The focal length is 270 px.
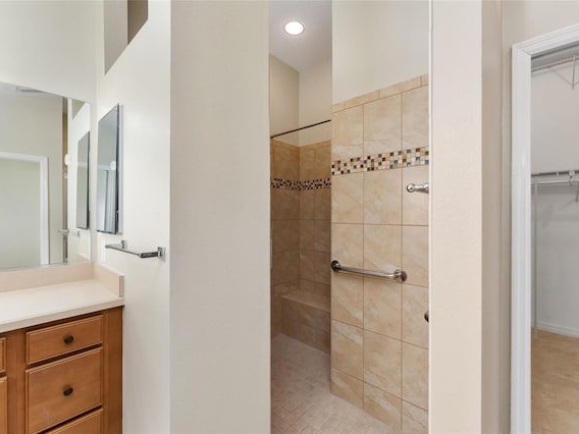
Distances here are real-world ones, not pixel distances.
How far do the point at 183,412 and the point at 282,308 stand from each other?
6.53 ft

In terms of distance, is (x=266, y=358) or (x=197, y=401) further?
(x=266, y=358)

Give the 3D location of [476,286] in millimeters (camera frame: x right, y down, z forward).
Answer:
(491, 182, 700)

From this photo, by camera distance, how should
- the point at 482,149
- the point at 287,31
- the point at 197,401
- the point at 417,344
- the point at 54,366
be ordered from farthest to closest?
the point at 287,31 → the point at 417,344 → the point at 54,366 → the point at 197,401 → the point at 482,149

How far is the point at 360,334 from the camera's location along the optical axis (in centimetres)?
178

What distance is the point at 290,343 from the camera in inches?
109

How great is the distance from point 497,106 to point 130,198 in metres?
1.64

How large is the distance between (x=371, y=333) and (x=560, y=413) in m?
0.88

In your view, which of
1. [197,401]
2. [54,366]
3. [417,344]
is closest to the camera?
[197,401]

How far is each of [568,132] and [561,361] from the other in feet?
3.47

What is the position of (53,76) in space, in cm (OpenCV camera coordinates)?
(-146, -87, 174)

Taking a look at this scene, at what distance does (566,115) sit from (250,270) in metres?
1.60

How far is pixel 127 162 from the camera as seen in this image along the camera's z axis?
1.39 metres

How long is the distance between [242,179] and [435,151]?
76 centimetres

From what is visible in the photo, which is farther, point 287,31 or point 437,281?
point 287,31

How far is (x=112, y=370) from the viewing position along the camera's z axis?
144 centimetres

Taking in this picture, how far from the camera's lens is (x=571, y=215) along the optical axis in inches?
48.2

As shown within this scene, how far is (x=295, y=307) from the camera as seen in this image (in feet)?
9.37

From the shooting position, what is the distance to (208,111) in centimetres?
110

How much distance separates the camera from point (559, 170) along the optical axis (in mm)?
1225

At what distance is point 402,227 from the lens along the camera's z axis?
1.57 m

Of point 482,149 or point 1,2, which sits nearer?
point 482,149

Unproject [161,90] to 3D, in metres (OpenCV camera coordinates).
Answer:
(-0.49, -0.49, 1.08)
